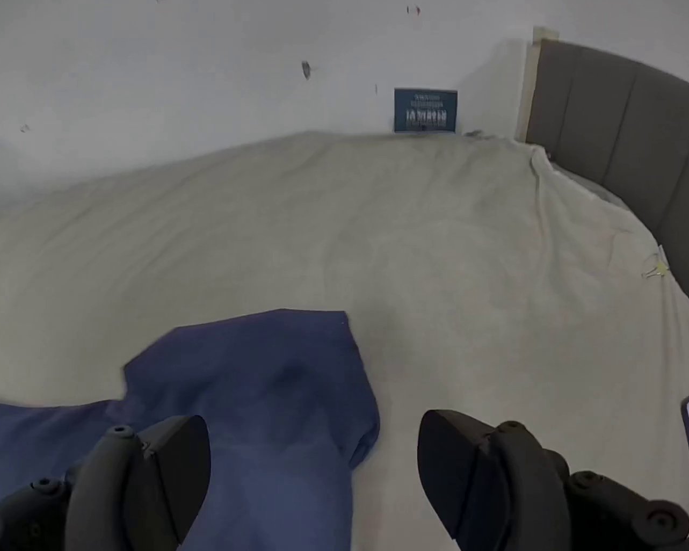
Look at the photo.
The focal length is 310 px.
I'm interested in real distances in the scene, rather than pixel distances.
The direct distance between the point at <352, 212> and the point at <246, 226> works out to 15.1 cm.
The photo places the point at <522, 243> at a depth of 35.5 cm.
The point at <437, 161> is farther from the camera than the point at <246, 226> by 15.0 cm.
